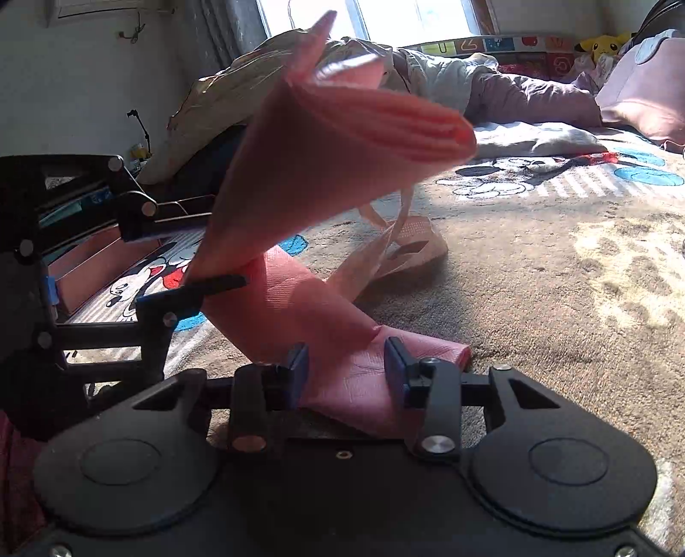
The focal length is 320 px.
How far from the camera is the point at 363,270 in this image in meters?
0.215

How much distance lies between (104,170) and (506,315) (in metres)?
0.219

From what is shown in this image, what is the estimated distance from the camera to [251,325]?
0.163 metres

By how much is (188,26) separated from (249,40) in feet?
2.195

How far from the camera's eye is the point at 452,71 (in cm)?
79.1

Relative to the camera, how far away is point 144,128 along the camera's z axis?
1734 mm

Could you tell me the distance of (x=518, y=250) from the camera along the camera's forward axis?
0.692 feet

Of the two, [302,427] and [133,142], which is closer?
[302,427]

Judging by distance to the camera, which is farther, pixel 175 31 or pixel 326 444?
pixel 175 31

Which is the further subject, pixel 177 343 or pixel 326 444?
pixel 177 343

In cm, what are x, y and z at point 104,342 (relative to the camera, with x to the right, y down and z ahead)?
(-11.3, 3.1, 11.6)

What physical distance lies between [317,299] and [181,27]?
109.24 inches

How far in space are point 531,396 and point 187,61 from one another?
9.125ft

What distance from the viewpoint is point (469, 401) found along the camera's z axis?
86mm

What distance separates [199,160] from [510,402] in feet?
2.996

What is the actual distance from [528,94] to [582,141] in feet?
1.443

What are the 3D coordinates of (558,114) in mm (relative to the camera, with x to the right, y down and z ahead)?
(569, -431, 621)

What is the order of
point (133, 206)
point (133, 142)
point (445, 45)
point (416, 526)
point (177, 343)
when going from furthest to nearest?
point (133, 142)
point (445, 45)
point (177, 343)
point (133, 206)
point (416, 526)

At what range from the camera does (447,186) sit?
14.98 inches

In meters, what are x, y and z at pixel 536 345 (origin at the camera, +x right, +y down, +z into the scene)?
(0.096, 0.034, 0.136)

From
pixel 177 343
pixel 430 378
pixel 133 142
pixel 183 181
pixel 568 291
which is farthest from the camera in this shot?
pixel 133 142

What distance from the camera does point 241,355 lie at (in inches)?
8.00

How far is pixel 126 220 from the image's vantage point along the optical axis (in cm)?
12.4
